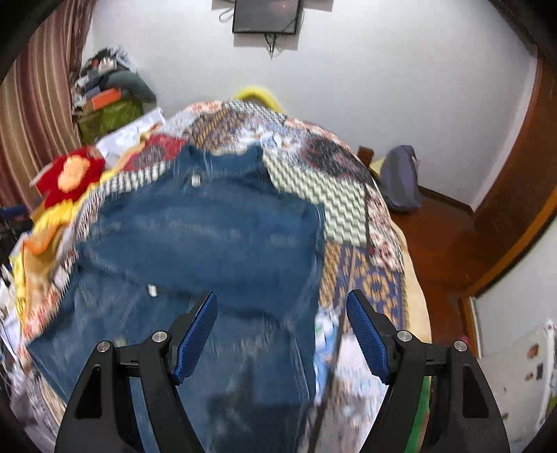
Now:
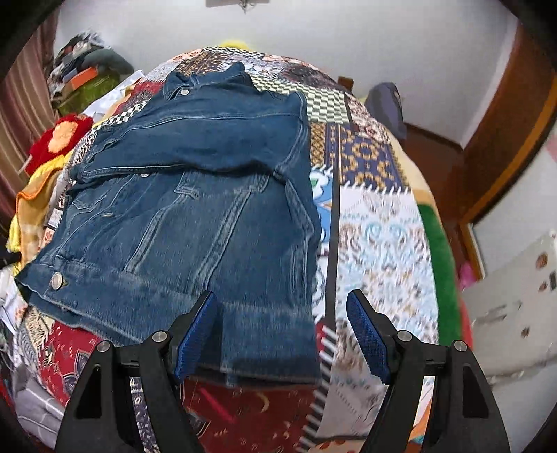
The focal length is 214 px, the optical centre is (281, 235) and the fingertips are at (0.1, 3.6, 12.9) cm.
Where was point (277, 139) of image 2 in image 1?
[289, 278]
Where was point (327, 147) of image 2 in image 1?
[338, 281]
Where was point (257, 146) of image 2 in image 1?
[268, 290]
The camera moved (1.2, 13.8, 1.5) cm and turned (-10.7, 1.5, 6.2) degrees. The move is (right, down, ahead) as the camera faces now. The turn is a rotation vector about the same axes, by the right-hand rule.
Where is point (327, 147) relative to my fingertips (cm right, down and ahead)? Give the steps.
Same point in image 1: (338, 281)
Lens distortion: too large to triangulate
Estimated depth ≈ 30.5 cm
Right of the camera ≈ 7.1 cm
Down from the camera ≈ -13.5 cm
Offset = (right, down, depth) - fingertips = (7.1, -13.5, 30.5) - (0.1, 3.6, 12.9) = (7.0, -17.1, 17.6) cm
Is that point where the fingertips would close? no
